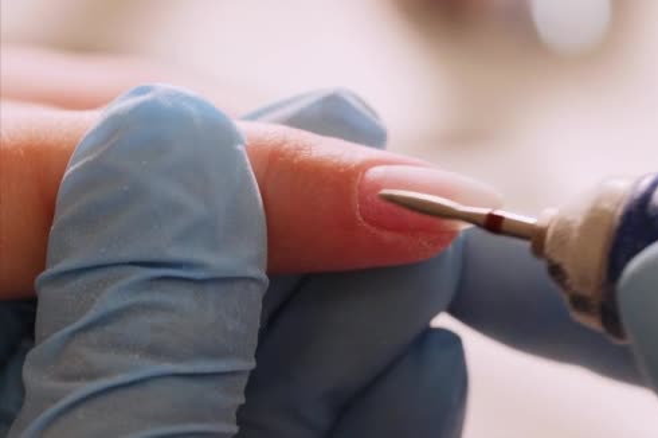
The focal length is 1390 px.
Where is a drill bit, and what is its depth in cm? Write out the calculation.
Location: (463, 212)
Edges: (379, 192), (536, 230)
Apparent span = √((536 - 379)² + (230 - 192)²) = 162 px
Real span ≈ 1.7 cm
Distance = focal length × real span / apparent span = 1390 × 1.7 / 162 = 14.6 cm
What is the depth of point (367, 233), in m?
0.167
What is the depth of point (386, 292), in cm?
17.5
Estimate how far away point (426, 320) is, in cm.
17.8
